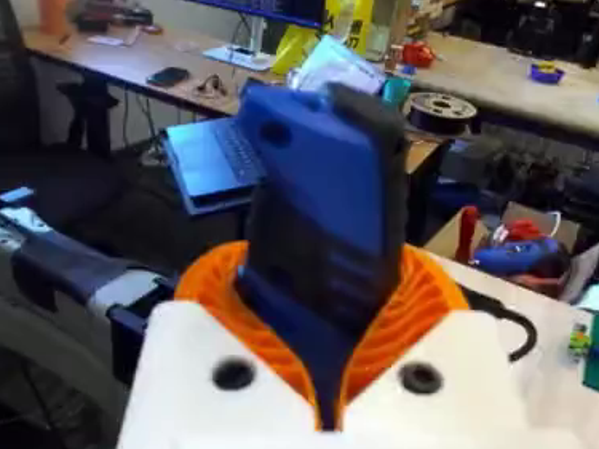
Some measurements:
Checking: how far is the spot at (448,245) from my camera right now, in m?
1.073 m

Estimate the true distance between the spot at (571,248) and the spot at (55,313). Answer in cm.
97.3 cm

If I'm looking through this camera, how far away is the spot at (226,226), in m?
2.634 m

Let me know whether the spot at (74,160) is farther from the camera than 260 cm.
no

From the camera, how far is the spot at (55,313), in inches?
18.1 in

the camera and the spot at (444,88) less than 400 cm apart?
yes

